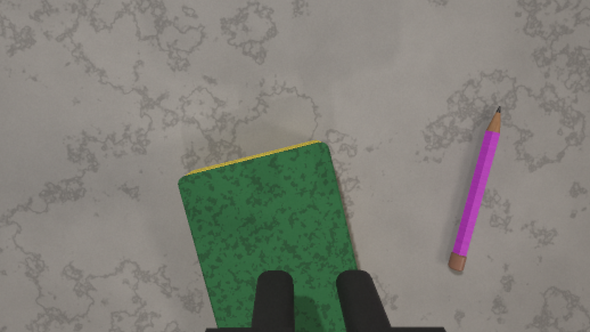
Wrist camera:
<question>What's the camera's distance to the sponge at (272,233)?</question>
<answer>Looks like 17.7 centimeters.</answer>
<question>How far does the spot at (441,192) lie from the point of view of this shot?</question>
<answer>I'd say 20.8 centimeters.</answer>
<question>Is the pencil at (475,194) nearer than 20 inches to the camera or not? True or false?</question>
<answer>True</answer>
